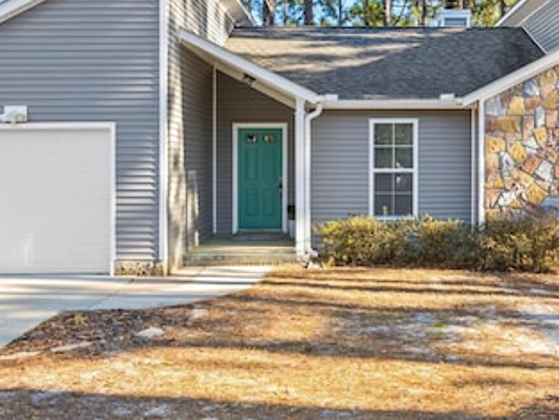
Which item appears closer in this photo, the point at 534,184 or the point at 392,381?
the point at 392,381

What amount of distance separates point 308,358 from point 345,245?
4.85 metres

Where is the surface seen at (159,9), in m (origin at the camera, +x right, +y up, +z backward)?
(-1.74, 2.93, -10.04)

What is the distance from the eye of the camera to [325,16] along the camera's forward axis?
27.1 m

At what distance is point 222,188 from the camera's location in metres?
13.6

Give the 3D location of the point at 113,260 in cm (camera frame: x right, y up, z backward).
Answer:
(-238, -70, -1041)

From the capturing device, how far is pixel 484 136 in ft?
35.8

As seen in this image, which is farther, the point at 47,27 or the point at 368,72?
the point at 368,72

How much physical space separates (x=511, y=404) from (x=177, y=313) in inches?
165

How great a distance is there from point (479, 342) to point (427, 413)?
79.0 inches

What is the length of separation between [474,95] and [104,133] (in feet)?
18.8

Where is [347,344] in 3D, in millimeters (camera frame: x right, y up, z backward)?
(663, -1274, -6731)

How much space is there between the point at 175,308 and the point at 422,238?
14.4ft

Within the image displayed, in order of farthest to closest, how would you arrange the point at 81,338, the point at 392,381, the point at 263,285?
the point at 263,285, the point at 81,338, the point at 392,381

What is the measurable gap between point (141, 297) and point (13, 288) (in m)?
1.96

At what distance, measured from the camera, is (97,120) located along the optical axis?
1025 centimetres

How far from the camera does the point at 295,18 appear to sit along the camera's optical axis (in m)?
27.0

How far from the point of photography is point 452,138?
37.6 feet

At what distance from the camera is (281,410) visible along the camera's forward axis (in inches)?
197

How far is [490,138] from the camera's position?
35.8 feet

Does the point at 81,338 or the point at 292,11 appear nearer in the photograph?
the point at 81,338

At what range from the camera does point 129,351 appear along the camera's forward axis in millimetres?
6659

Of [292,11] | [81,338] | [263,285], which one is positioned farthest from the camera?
[292,11]
